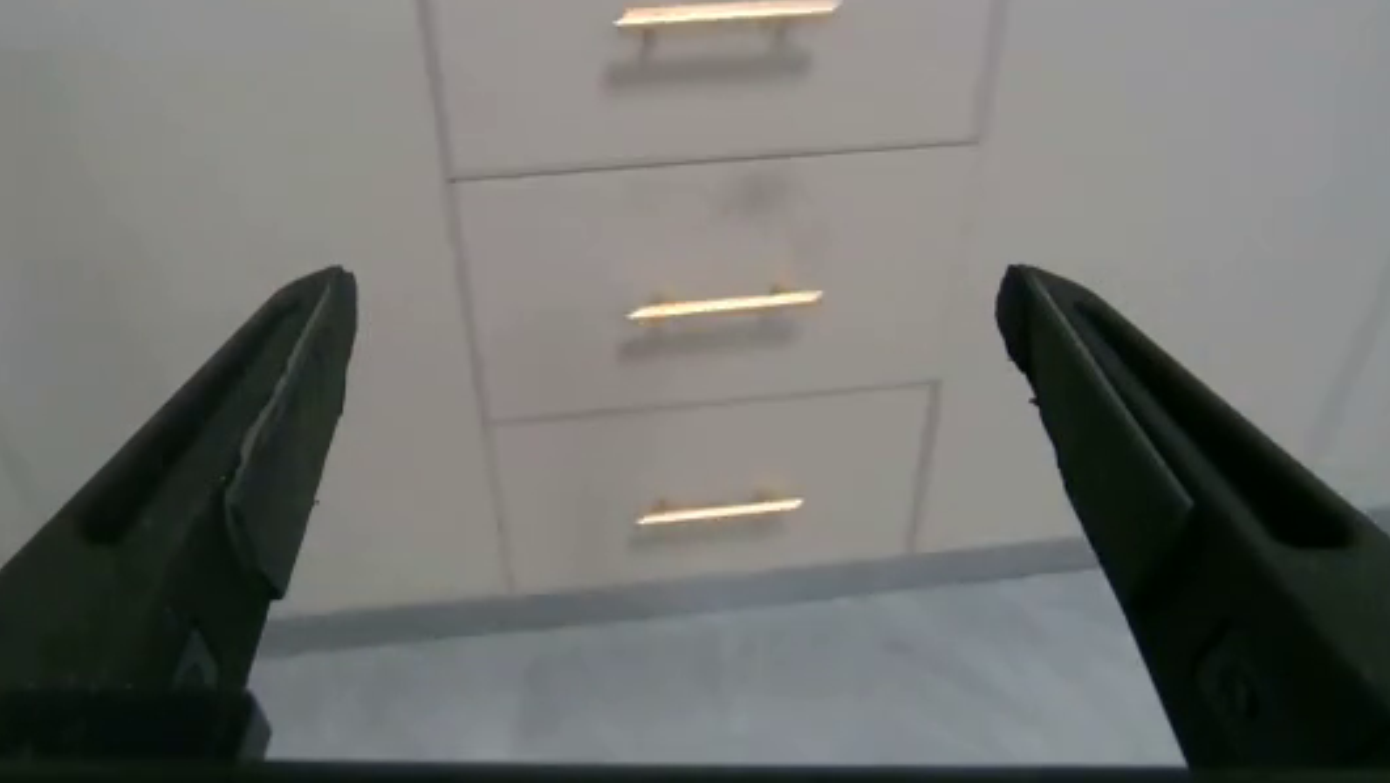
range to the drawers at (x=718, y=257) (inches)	27.7
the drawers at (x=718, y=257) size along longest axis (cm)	40.9
